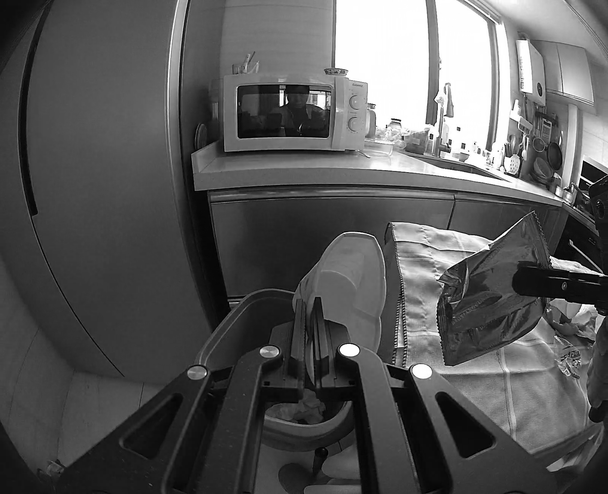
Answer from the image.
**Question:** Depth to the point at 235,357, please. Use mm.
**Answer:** roughly 319 mm

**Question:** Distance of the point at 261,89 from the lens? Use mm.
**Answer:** roughly 567 mm

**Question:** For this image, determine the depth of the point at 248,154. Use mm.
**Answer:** roughly 659 mm

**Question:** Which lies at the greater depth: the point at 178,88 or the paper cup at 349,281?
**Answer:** the point at 178,88

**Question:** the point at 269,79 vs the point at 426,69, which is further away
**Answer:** the point at 426,69

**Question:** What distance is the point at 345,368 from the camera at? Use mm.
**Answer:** roughly 75 mm

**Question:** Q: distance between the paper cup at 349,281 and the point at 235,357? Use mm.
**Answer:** roughly 275 mm

